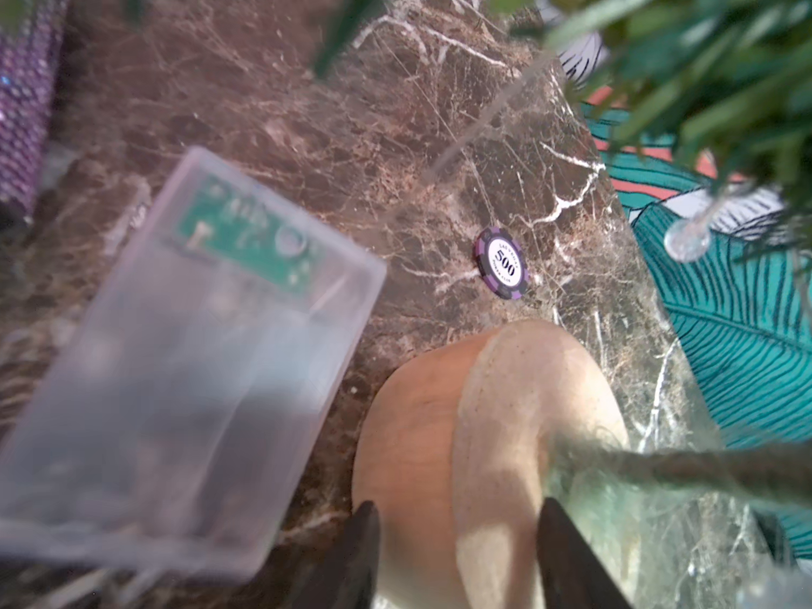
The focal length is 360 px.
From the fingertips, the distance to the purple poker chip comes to 5.0 inches.
